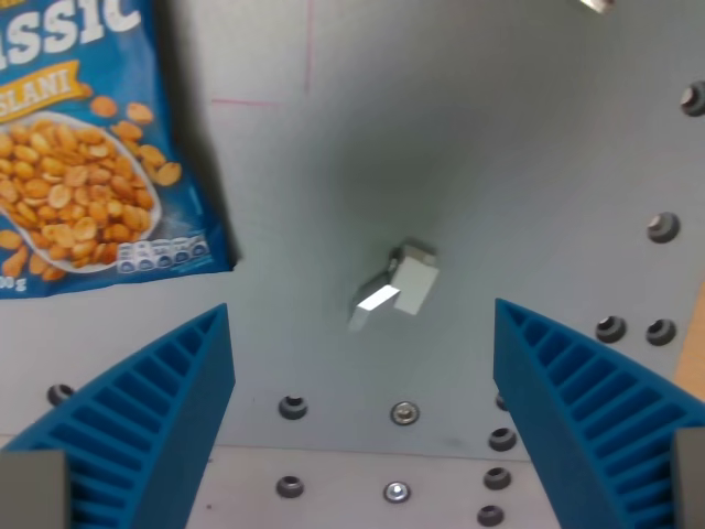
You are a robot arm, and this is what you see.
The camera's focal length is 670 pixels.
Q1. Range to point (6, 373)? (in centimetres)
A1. 40.0 cm

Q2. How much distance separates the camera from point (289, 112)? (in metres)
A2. 0.344 m

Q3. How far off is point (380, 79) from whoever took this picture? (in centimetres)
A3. 33.9 cm

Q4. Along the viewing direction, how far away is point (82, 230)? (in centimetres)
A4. 34.2 cm

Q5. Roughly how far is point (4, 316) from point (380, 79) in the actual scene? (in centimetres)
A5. 25.0 cm

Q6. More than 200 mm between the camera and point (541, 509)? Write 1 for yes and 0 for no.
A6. 1

